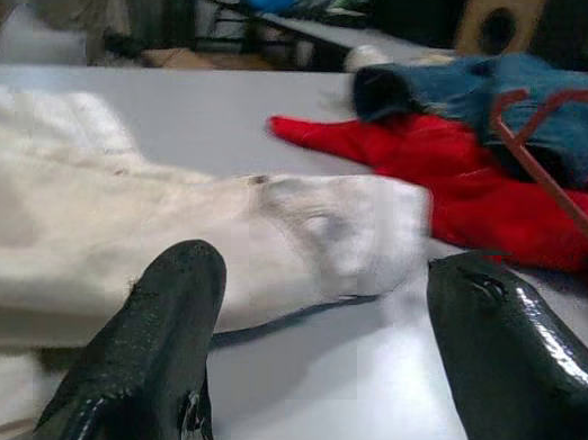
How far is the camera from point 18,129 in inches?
13.26

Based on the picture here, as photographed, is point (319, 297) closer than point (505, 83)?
Yes

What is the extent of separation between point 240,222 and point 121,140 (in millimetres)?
213

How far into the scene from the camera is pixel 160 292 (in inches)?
3.02

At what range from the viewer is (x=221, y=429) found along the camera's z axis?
0.17 metres

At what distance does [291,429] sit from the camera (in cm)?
18.0

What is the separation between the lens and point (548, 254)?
0.31 m

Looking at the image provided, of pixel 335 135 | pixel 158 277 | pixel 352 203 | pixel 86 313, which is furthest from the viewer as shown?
pixel 335 135

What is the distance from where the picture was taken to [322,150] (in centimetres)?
47.3

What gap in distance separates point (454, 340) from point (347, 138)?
1.301 ft

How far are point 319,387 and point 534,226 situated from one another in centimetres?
20.1

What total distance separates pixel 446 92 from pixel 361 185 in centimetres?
22.0

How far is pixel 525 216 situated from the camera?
316 millimetres

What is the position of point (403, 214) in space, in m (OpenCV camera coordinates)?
(0.065, -0.003, 0.272)

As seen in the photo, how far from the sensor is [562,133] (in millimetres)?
311

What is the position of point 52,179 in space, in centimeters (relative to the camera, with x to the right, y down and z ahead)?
(-13.9, -2.3, 26.1)

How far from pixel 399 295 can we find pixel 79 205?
0.619 ft

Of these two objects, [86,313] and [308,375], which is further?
[308,375]

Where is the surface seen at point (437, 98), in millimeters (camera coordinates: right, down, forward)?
(133, -113, 431)

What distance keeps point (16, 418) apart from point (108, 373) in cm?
13.0

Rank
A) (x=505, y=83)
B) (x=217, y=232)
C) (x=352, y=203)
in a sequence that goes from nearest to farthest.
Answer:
(x=217, y=232), (x=352, y=203), (x=505, y=83)

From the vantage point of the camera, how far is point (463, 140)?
36.7cm

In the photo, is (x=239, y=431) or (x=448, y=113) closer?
(x=239, y=431)
